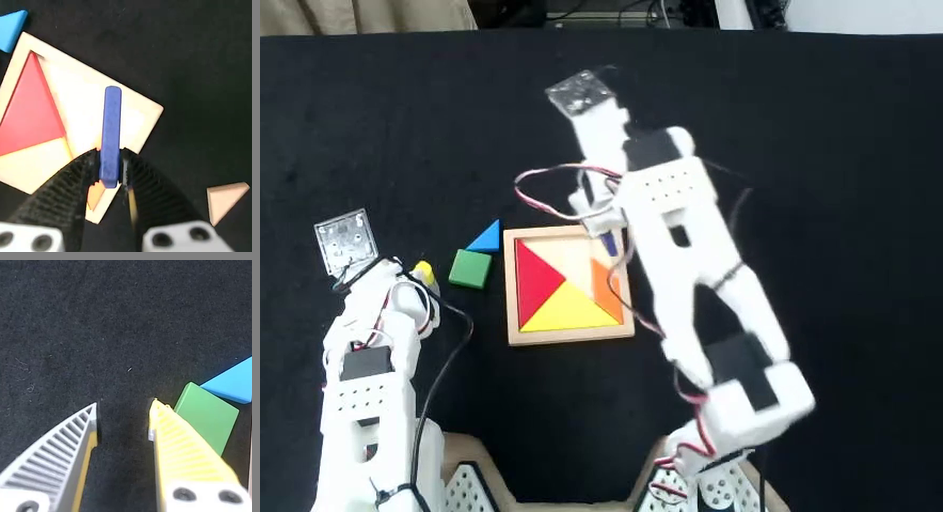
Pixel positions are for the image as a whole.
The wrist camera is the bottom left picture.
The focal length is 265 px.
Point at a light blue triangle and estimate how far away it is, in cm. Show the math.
Location: (232, 383)
Edges: (227, 369), (246, 403)
Size in pixels = √((246 - 227)² + (403 - 369)²) = 39 px
True size ≈ 2.5 cm
Distance = focal length × true size / size in pixels = 265 × 2.5 / 39 = 17.0 cm
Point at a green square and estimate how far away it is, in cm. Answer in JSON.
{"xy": [208, 415], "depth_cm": 15.9}
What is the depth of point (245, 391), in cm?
17.1
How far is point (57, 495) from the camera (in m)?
0.077
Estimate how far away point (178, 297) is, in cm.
19.6
